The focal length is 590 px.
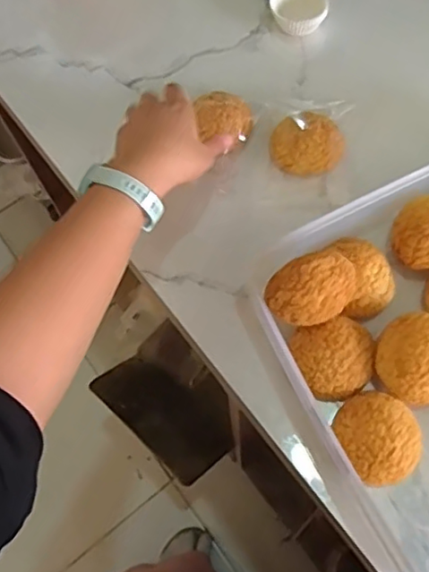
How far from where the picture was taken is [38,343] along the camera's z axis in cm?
39.3

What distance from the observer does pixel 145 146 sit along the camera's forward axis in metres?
0.454

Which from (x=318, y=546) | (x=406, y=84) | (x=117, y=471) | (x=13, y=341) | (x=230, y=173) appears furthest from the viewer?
(x=117, y=471)

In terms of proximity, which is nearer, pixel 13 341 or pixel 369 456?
pixel 13 341

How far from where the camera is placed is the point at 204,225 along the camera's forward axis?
22.38 inches

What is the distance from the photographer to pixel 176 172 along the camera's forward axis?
0.454 meters

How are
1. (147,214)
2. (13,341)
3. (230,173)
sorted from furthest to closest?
(230,173), (147,214), (13,341)

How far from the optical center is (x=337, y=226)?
0.501 m

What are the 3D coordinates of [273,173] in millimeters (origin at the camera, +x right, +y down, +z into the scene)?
(58, -112, 569)

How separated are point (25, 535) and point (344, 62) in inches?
42.62

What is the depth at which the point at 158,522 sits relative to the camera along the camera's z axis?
4.127 feet

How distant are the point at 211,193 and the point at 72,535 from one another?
3.033ft

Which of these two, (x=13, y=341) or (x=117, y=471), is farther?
(x=117, y=471)

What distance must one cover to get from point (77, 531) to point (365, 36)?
107.1 centimetres

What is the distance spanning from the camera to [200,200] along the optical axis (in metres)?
0.575

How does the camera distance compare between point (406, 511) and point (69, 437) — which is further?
point (69, 437)

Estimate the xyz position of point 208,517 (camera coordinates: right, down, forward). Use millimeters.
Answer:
(-12, 482, 1279)

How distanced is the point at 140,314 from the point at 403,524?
809 millimetres

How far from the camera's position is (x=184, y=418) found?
0.997 meters

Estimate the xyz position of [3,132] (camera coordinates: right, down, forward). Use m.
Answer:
(-0.316, -0.230, 0.872)

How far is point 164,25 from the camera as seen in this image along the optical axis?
68.3 cm

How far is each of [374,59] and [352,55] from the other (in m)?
0.026

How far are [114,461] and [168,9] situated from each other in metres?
0.933
